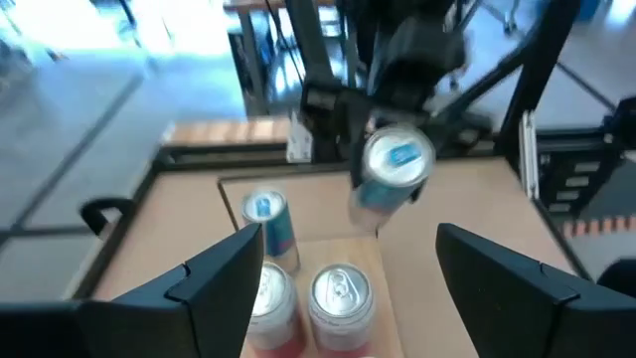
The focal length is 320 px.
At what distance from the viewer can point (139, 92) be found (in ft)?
8.932

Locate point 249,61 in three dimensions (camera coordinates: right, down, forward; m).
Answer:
(-0.409, -0.692, 1.839)

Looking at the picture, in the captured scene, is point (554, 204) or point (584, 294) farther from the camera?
point (554, 204)

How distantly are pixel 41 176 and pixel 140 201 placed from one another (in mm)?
2055

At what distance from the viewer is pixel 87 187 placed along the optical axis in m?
1.939

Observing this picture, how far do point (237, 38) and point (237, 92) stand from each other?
0.481m

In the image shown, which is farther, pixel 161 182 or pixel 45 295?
pixel 45 295

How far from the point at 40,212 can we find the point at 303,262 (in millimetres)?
2094

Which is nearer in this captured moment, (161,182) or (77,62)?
(161,182)

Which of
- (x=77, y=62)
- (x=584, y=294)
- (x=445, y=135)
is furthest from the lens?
(x=77, y=62)

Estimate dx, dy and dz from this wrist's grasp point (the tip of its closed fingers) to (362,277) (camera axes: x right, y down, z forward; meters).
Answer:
(0.028, 0.071, 0.193)

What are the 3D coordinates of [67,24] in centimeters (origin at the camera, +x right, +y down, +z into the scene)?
(-299.9, -185.8, 375.2)

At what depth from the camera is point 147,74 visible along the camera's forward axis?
2.970 meters

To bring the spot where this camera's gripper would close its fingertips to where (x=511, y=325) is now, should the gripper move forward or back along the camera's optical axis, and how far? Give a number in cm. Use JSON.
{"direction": "back", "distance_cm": 3.9}

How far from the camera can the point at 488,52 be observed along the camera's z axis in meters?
2.584

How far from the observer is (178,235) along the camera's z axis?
1.816 feet

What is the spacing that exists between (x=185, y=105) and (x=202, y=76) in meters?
0.482

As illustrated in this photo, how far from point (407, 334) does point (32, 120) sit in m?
3.319

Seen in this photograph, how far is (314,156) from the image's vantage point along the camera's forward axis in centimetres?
65.2

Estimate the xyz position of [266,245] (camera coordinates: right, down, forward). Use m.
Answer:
(-0.061, 0.071, 0.363)

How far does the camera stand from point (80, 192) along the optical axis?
190.8 centimetres

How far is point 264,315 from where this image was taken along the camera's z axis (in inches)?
10.79

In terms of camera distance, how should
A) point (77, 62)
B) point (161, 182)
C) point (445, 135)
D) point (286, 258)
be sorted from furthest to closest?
point (77, 62) → point (161, 182) → point (286, 258) → point (445, 135)

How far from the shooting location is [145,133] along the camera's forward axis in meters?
2.293

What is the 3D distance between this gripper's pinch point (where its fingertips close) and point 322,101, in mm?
214

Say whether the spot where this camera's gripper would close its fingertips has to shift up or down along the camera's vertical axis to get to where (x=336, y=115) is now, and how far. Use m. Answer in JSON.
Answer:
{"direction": "up", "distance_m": 0.083}

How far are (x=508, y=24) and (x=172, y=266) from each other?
3.401m
